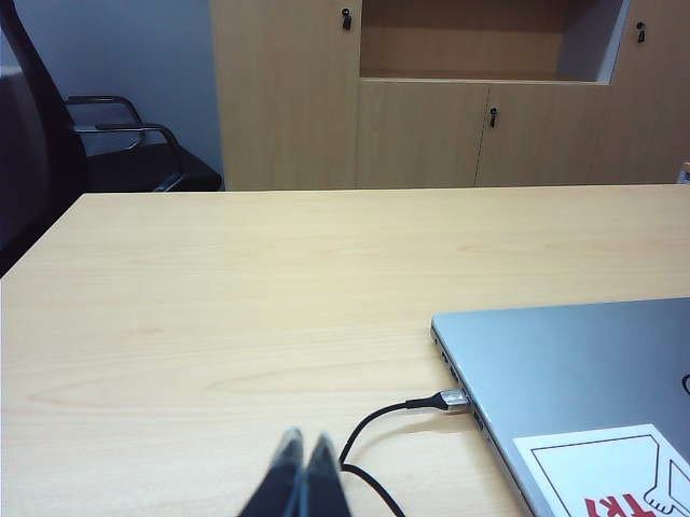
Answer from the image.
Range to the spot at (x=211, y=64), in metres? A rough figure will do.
2.1
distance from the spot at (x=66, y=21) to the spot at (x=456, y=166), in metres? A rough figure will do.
1.7
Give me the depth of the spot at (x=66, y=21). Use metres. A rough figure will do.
2.0
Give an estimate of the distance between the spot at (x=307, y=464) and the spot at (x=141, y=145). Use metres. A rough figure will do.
2.3
